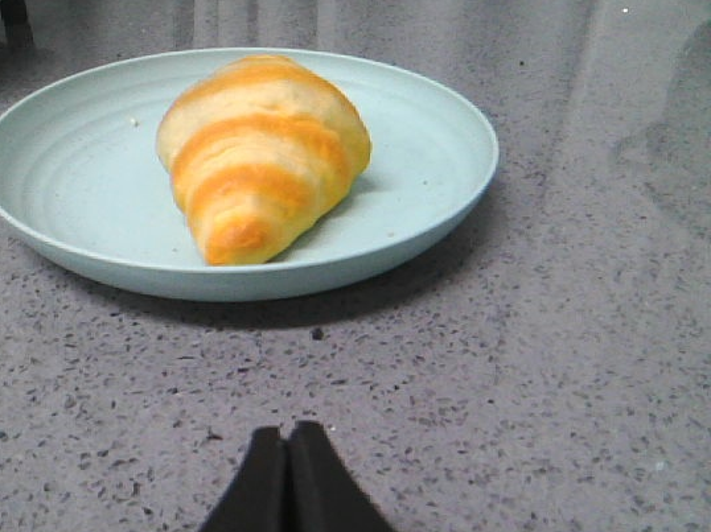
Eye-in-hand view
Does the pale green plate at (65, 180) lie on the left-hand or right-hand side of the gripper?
left
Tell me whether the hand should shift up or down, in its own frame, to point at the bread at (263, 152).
up
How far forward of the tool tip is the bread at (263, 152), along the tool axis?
13.2 cm
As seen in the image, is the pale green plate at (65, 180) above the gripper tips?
yes
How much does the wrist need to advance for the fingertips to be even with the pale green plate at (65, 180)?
18.1 cm
